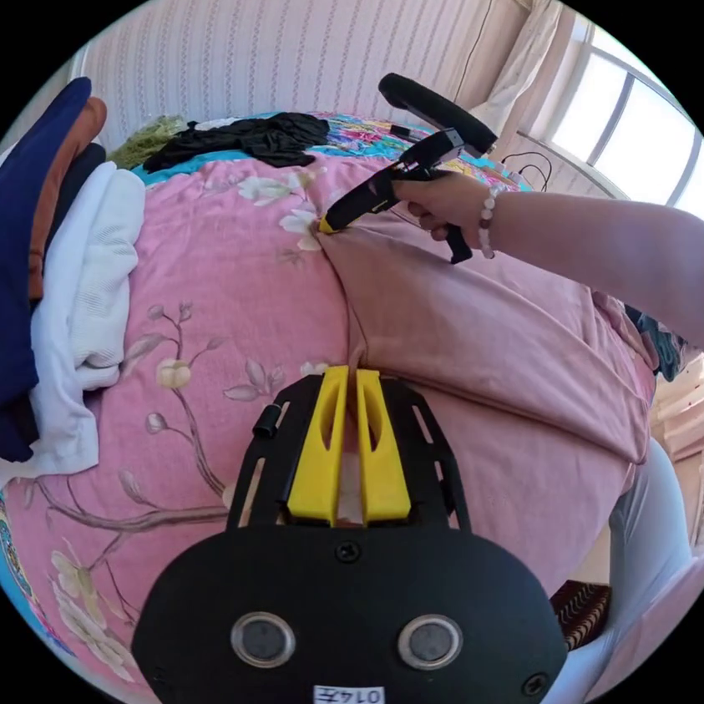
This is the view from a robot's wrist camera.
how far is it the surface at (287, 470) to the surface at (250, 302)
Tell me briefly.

152 mm or so.

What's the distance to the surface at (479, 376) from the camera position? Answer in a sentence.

The depth is 173 mm.

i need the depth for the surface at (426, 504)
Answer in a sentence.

The surface at (426, 504) sits about 58 mm away.

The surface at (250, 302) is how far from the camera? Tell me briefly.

Close to 182 mm.

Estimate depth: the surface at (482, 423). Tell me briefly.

Approximately 157 mm.

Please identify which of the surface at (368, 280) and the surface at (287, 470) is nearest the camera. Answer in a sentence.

I'd say the surface at (287, 470).

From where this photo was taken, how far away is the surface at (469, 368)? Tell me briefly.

Roughly 179 mm from the viewpoint.

